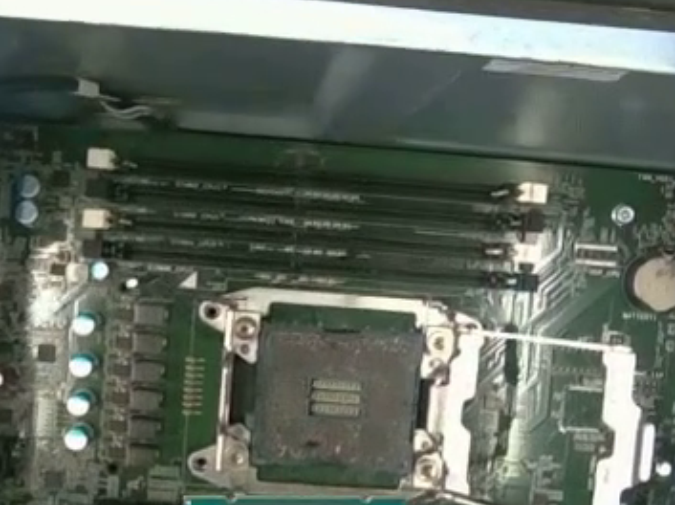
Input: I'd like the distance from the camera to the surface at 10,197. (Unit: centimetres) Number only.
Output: 26
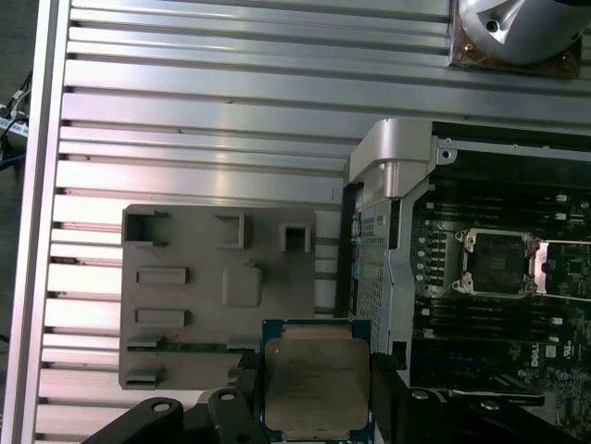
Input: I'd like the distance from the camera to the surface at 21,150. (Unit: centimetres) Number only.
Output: 121
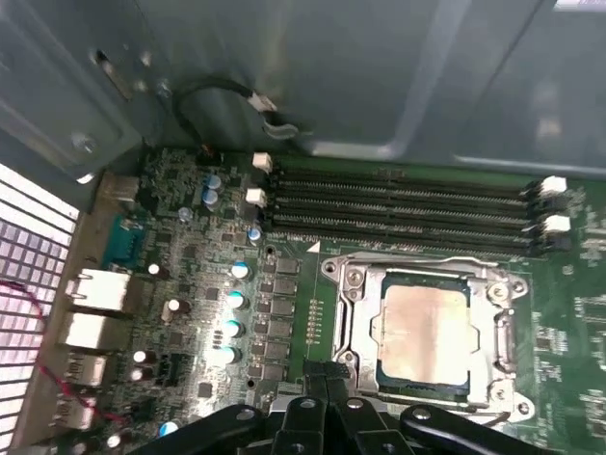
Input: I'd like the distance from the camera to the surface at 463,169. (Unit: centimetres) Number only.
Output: 21
